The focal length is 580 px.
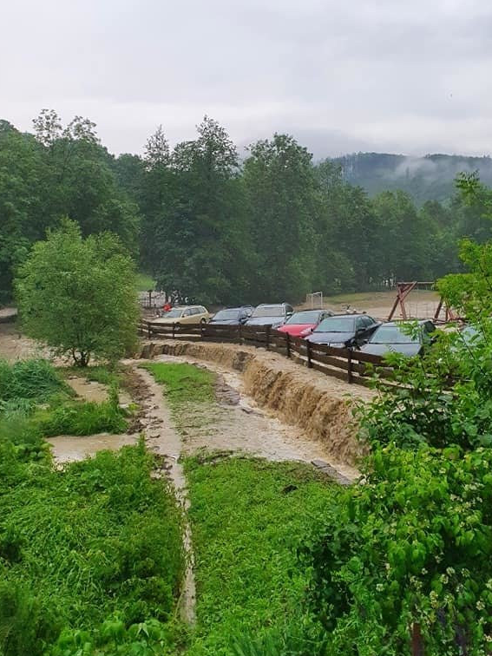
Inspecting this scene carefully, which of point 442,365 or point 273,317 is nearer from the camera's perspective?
point 442,365

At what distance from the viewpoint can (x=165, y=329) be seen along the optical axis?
30.8 meters

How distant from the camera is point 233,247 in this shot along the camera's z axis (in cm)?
5046

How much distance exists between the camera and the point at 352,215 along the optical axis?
75.6 metres

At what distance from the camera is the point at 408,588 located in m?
2.76

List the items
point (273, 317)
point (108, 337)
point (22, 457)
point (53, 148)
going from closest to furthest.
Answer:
point (22, 457) → point (108, 337) → point (273, 317) → point (53, 148)

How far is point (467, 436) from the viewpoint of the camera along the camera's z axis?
3726 mm

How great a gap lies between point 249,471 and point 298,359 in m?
9.43

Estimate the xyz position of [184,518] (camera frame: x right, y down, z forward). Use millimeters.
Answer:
(-940, 2883, 8850)

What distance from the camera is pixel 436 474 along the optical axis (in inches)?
107

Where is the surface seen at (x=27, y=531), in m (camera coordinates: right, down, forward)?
(-2.87, 2.66, 7.56)

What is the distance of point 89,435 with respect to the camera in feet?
47.5

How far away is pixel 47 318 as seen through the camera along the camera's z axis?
22734mm

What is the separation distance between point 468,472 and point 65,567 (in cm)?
568

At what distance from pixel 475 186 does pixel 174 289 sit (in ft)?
136

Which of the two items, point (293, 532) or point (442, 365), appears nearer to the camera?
point (442, 365)

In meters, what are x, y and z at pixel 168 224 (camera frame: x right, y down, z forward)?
(-6.71, -9.01, 49.49)

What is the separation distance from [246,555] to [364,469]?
391 centimetres

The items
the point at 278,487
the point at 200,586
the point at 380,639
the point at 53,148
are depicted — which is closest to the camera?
the point at 380,639

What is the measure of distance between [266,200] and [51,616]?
5309cm

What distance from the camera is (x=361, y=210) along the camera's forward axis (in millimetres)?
75828

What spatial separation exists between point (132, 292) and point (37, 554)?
17.9 metres

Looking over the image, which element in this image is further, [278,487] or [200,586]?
[278,487]
